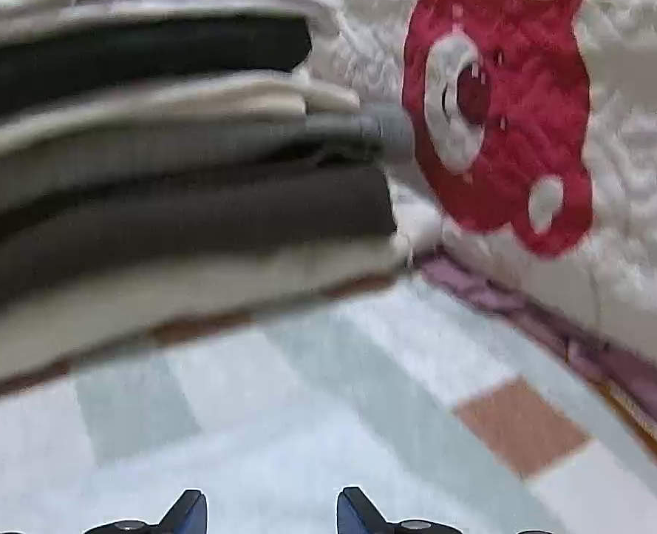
Question: What's the depth to the point at (396, 319) in metres? Digits only.
Answer: 0.401

Question: Can you estimate how far the point at (298, 264) is from the point at (447, 485) in metres? Digits only.
Answer: 0.193

Question: I'm checking: the point at (69, 512) further than 0.28 m from the camera?
Answer: no

Question: What's the z-distance of the point at (457, 364) from the camera in metres? Digits only.
Answer: 0.354

Question: Is the point at (298, 264) more distant from the camera than 0.7 m?
Answer: no

Question: closest to cam between the point at (335, 131) and the point at (447, 485)?
Answer: point at (447, 485)

